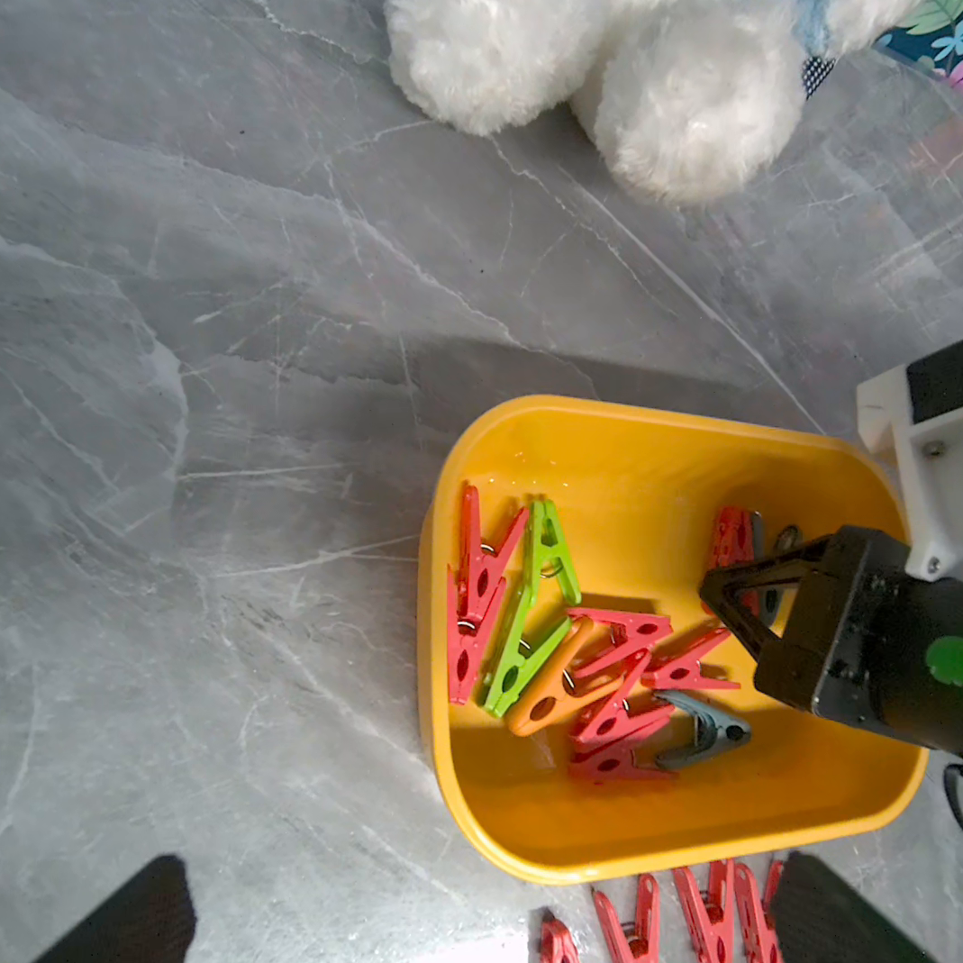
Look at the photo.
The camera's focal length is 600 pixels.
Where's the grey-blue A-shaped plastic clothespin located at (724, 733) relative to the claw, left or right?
Right, as far as I can tell.
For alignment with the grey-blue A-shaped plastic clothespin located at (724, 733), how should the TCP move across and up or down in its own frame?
It's 11.4 centimetres to the right and 12.6 centimetres down in the gripper's frame.
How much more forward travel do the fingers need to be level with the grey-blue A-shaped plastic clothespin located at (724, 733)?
16.5 centimetres or so.
